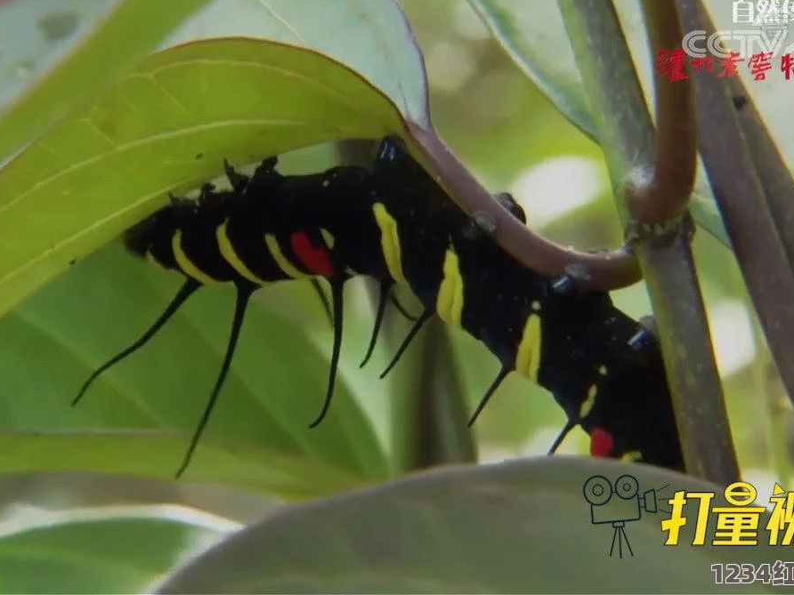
Is the spot at pixel (789, 301) more distant from the camera than 8 inches? Reply YES or NO.
NO.
7 inches: is the brown stem at (514, 229) farther than that from the camera? Reply YES or NO.
NO.
Camera distance of the spot at pixel (551, 477) in inches? Roughly is fine. Just the number.
3
What distance separates the spot at pixel (603, 93) from the camera in inches? Roughly is fine. Just the number.
4
Compute the depth of the spot at pixel (149, 96) in camera coordinates. (in inches) Roughly is fine. Just the number.
4
